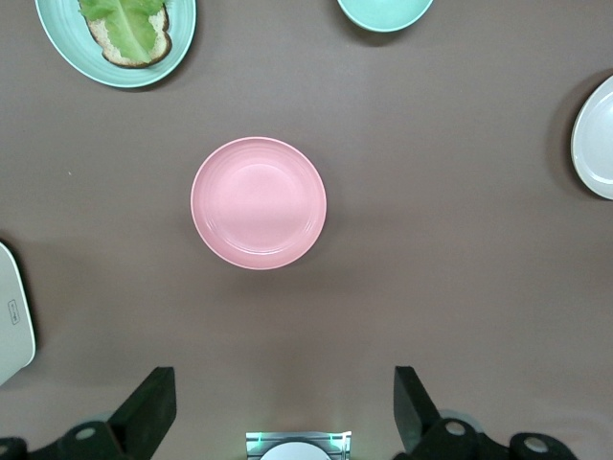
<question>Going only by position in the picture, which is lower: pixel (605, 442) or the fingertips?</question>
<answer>pixel (605, 442)</answer>
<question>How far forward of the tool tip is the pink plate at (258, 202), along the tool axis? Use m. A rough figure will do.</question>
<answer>roughly 0.41 m</answer>
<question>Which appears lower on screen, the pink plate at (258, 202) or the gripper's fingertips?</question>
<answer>the gripper's fingertips</answer>
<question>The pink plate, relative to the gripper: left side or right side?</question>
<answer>left</answer>
